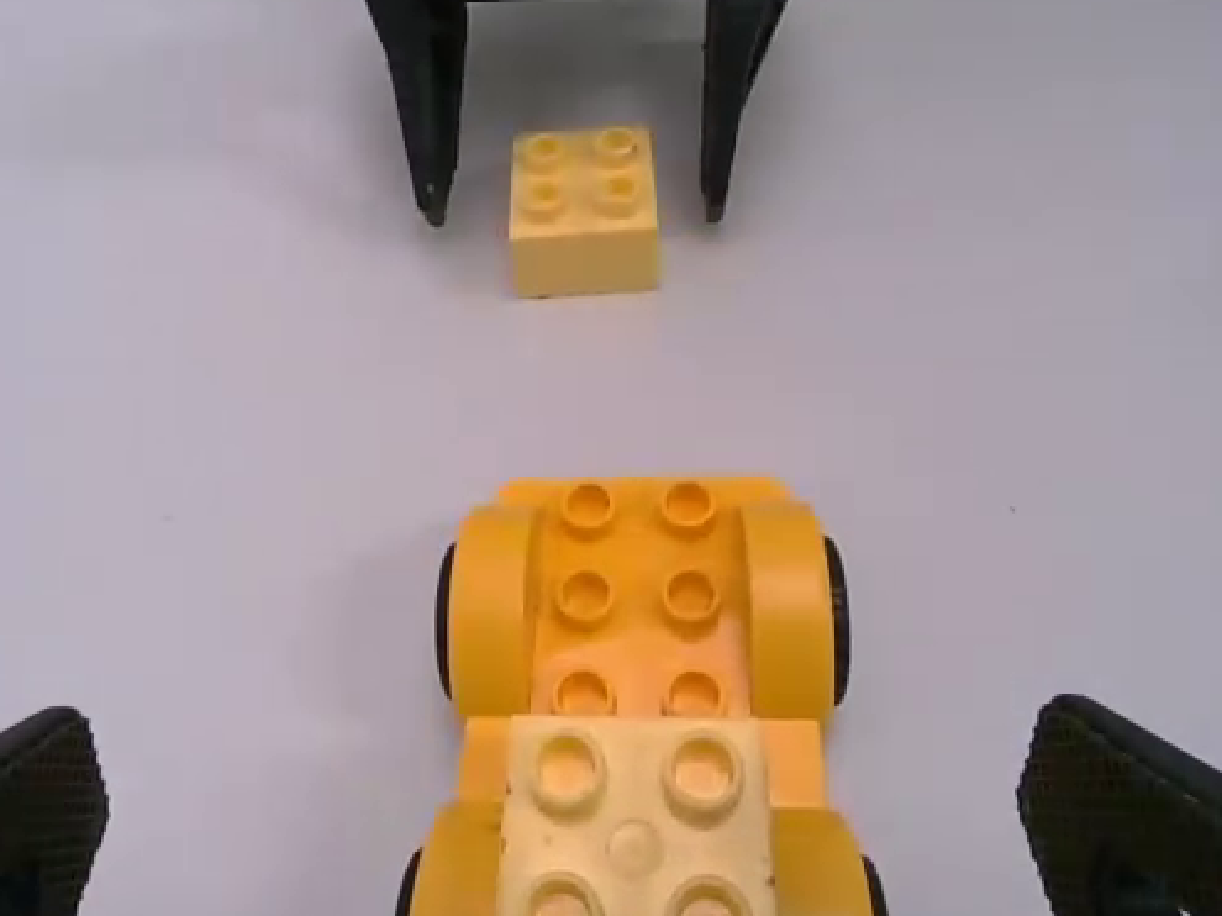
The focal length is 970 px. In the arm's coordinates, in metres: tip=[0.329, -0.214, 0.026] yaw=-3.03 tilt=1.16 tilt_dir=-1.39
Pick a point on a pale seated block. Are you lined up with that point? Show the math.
Pale seated block: pixel (635, 914)
Spot straight below the gripper: (594, 823)
Gap right in the image ≈ 0.005 m
Gap up in the image ≈ -0.010 m
Image right, in the arm's axes = (cos(yaw), sin(yaw)) = (cos(-3.03), sin(-3.03)) = (-0.994, -0.111)
Image up, in the arm's axes = (-sin(yaw), cos(yaw)) = (0.111, -0.994)
Move = gap right × image right + gap up × image up = 0.005 × (-0.994, -0.111) + (-0.010) × (0.111, -0.994) = (-0.006, 0.009) m
New position = tip + move = (0.329, -0.214) + (-0.006, 0.009) = (0.323, -0.205) m
Length of the move = √((-0.006)² + 0.009²) = 0.011 m
Lined up (within 0.02 m)? 0.011 < 0.02, so yes
